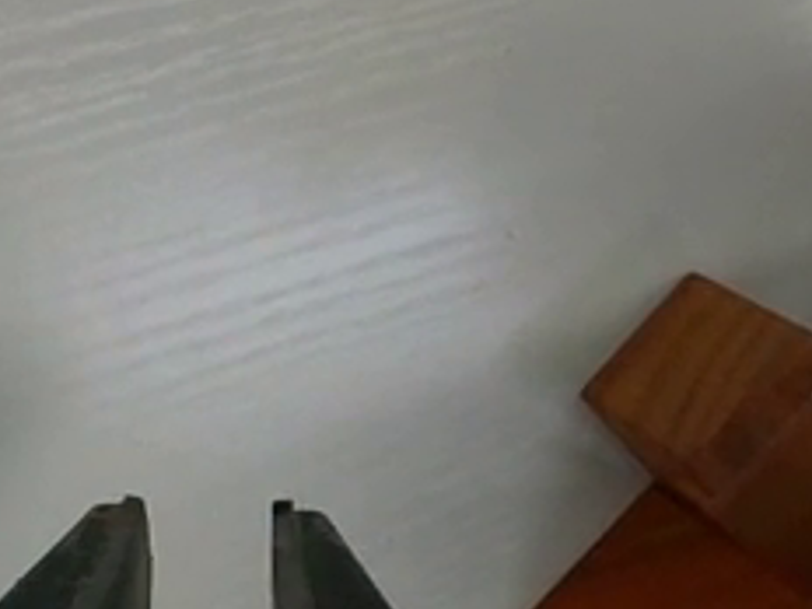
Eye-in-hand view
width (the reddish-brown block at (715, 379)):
3 cm
